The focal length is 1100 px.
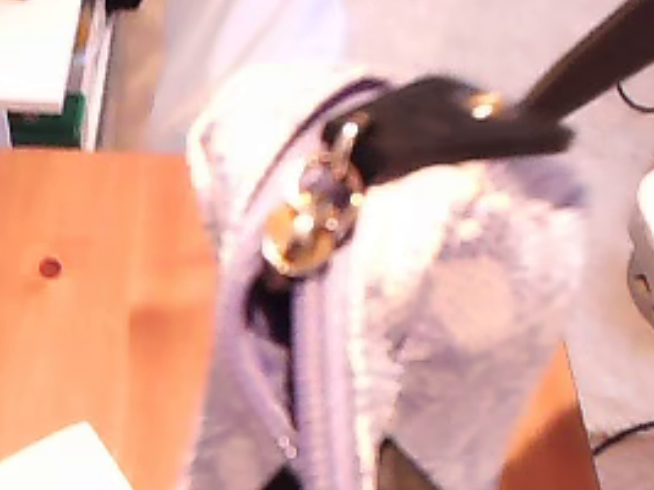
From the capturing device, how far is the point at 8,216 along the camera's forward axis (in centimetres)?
48.0

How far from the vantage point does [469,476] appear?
0.152 meters

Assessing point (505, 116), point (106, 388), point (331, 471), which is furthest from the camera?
point (106, 388)

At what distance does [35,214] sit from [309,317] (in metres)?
0.386

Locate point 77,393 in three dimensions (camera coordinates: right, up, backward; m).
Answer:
(-0.096, -0.057, -0.423)

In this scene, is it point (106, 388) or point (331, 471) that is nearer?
point (331, 471)

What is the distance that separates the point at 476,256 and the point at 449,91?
2.3cm

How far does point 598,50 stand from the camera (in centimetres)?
16.6

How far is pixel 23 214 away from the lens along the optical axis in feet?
1.582

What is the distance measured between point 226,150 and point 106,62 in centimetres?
145.9

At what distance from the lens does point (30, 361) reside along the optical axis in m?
0.431

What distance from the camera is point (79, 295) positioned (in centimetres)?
45.5

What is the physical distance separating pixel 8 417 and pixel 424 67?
149.4cm

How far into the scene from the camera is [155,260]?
1.547 feet

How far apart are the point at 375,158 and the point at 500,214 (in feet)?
0.072

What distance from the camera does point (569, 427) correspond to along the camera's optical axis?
43.2 cm

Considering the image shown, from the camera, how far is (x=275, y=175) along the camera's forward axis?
12.8 cm

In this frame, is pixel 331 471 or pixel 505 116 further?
pixel 505 116

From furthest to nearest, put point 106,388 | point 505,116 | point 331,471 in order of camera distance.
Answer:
point 106,388 > point 505,116 > point 331,471

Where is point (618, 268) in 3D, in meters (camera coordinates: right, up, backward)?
(0.405, -0.032, -1.548)

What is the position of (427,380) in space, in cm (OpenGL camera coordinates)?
(1.3, -1.7, -13.8)

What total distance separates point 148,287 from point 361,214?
344mm
